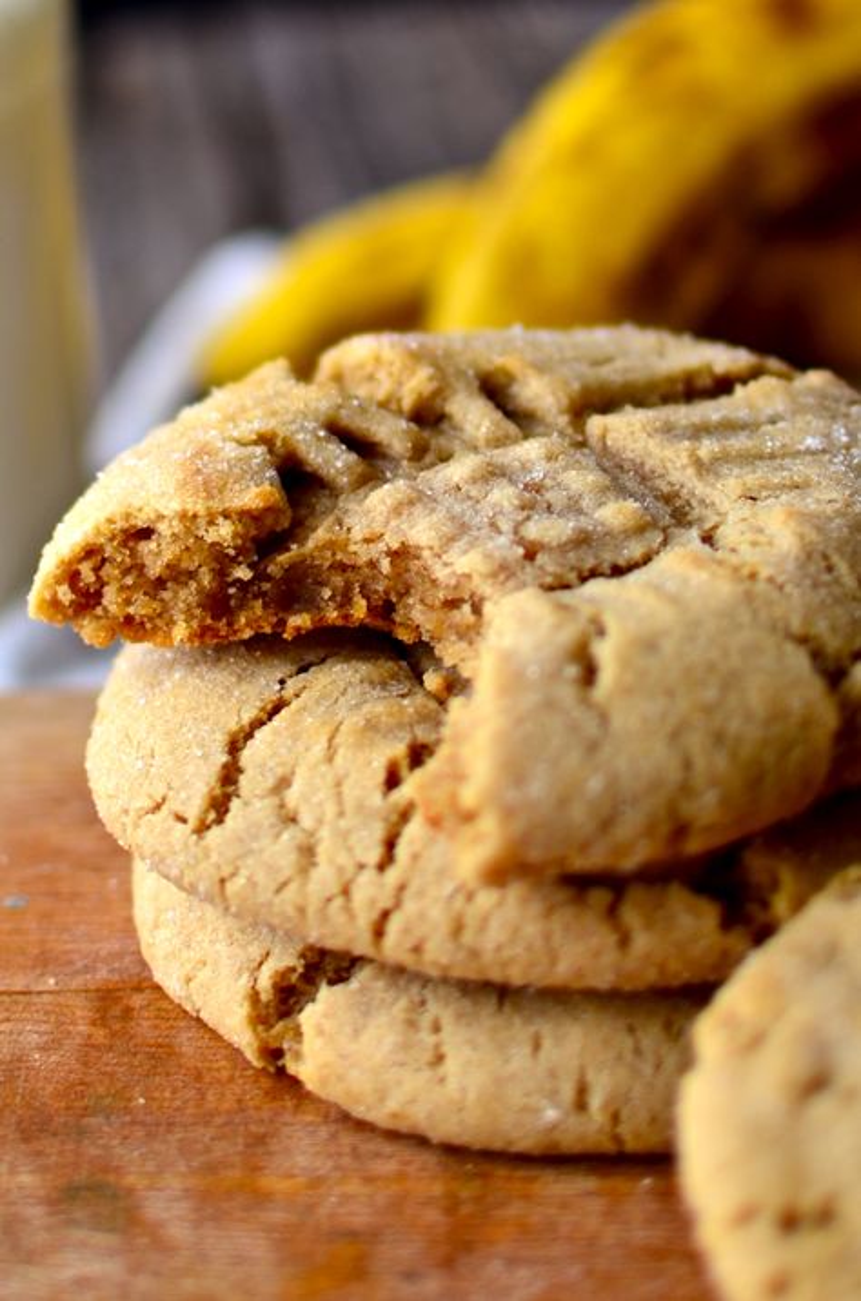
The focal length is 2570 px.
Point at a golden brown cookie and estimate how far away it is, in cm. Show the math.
Location: (375, 491)
Opposite edges: (37, 578), (783, 371)
Span in pixels = √((783 − 37)² + (578 − 371)²) = 774 px
Real span ≈ 6.8 cm
Depth = focal length × real span / span in pixels = 2570 × 6.8 / 774 = 22.6 cm
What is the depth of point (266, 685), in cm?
22.9
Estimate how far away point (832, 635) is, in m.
0.21
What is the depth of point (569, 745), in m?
0.20
